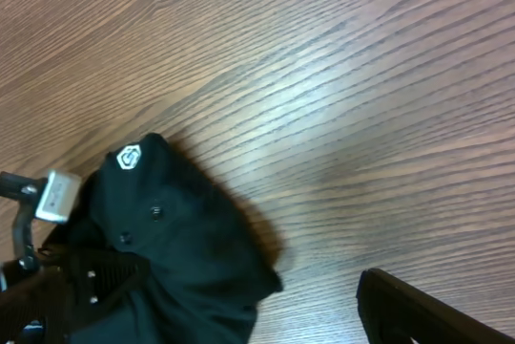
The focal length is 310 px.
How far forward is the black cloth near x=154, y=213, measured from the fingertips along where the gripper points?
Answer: about 15.7 cm
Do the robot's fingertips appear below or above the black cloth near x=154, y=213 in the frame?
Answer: below
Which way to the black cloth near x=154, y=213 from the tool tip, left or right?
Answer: left
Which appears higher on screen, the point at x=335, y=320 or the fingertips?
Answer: the fingertips
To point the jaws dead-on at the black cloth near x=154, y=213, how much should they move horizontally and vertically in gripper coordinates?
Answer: left by 5.1 cm; down by 7.4 cm
